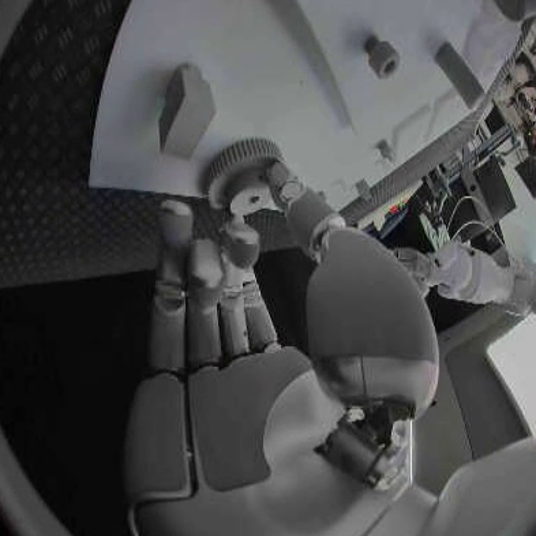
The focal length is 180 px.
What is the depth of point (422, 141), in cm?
21.9
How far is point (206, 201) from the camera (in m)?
0.145
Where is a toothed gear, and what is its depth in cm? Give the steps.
Position in the image: (246, 156)
Edge pixels: (207, 194), (269, 140)
Apparent size = √((269 - 207)² + (194 - 140)²) = 82 px
Physical size ≈ 4.9 cm
Distance from the camera = focal length · physical size / apparent size = 180 · 4.9 / 82 = 10.8 cm
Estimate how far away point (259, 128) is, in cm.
10.1
